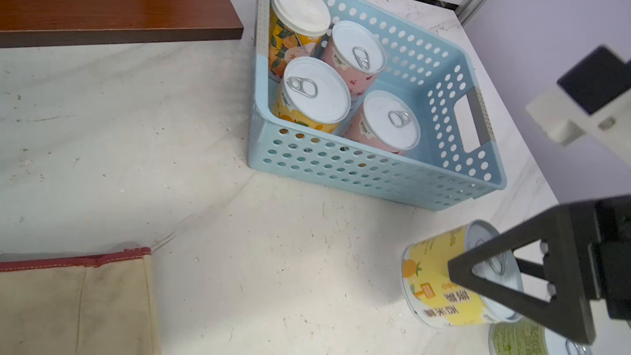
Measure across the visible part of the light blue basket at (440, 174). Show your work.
Physical size ~ 22.4 cm
Opposite edges: (357, 192), (396, 17)
Size in pixels = sqrt((396 - 357)**2 + (192 - 17)**2) = 179 px
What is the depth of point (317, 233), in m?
0.315
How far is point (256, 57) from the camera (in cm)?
25.5
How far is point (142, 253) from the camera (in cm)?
22.7
